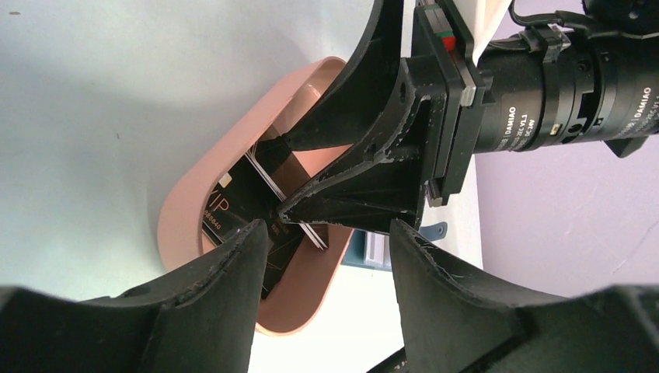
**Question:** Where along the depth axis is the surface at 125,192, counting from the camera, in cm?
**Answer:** 15.6 cm

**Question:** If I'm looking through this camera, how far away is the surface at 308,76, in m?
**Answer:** 0.207 m

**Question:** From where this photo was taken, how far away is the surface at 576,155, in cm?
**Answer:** 70.7 cm

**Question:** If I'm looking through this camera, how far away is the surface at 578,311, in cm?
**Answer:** 4.0 cm

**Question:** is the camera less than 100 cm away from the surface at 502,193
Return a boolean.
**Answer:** True

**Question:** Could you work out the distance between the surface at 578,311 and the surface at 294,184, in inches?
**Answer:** 8.0 in

